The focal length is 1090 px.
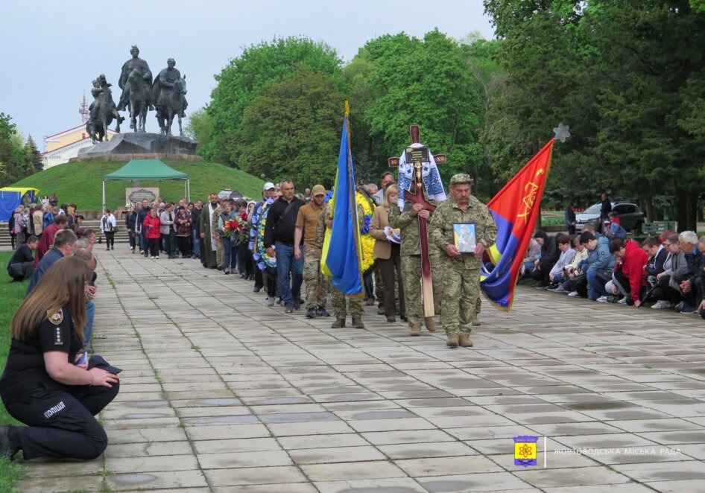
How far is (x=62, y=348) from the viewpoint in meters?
6.52

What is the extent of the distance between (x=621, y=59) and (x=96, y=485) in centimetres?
3124

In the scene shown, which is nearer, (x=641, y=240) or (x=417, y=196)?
(x=417, y=196)

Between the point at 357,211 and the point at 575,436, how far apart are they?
310 inches

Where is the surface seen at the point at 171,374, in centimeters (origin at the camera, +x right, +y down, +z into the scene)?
(-171, 121, 1024)

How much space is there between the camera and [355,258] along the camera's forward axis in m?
14.0

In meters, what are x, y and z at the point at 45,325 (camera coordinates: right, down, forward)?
(-1.83, 0.47, 6.46)

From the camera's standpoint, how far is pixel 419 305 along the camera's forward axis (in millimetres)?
13219

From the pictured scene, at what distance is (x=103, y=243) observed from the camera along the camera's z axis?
161ft

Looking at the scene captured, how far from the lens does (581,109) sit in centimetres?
3716

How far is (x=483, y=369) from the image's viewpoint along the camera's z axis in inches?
408

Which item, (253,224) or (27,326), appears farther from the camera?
(253,224)

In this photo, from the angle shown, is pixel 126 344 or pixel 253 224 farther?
pixel 253 224

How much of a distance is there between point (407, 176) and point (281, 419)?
5.76m

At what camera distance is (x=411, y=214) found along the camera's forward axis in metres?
13.2

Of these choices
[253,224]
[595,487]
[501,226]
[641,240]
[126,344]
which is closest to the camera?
[595,487]

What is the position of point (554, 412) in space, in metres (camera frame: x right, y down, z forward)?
(1.51, 1.24, 8.12)

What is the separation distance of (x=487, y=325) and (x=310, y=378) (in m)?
4.74

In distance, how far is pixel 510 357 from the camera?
11.2m

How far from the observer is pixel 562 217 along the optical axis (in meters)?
68.8

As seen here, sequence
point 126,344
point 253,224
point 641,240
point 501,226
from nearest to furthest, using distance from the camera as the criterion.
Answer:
point 126,344
point 501,226
point 253,224
point 641,240

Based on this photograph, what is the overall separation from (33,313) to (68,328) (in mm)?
222

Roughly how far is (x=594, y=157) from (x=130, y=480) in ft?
103
